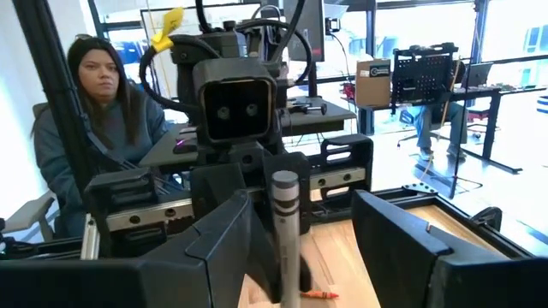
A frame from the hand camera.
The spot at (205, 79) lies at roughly 16.7cm from the camera.
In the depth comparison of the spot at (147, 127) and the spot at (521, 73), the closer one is the spot at (147, 127).
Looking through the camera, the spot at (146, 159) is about 96.4cm away.
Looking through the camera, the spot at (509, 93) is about 241.5cm away.
